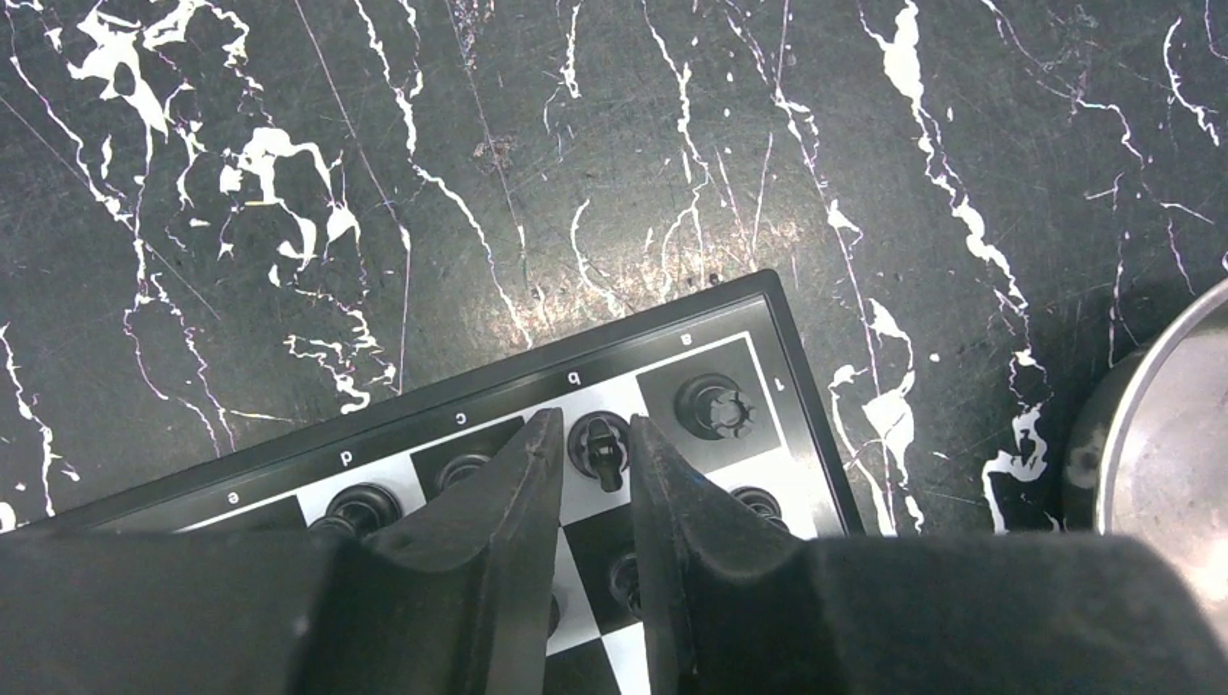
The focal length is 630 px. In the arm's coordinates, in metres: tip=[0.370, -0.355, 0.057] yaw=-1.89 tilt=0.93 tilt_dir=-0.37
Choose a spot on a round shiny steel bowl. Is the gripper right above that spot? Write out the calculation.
Round shiny steel bowl: pixel (1144, 478)
Spot straight below the gripper: (590, 423)
Offset right in the image: about 0.170 m
Offset up in the image: about -0.018 m
Image right, in the arm's axes = (cos(yaw), sin(yaw)) = (cos(-1.89), sin(-1.89)) = (-0.314, -0.949)
Image up, in the arm's axes = (-sin(yaw), cos(yaw)) = (0.949, -0.314)
Move = offset right * image right + offset up * image up = 0.170 * (-0.314, -0.949) + (-0.018) * (0.949, -0.314) = (-0.070, -0.156) m
Goal = tip + move = (0.370, -0.355) + (-0.070, -0.156) = (0.300, -0.511) m
Length of the move = sqrt((-0.070)^2 + (-0.156)^2) = 0.171 m
Lined up (within 0.02 m)? 0.171 >= 0.02, so no
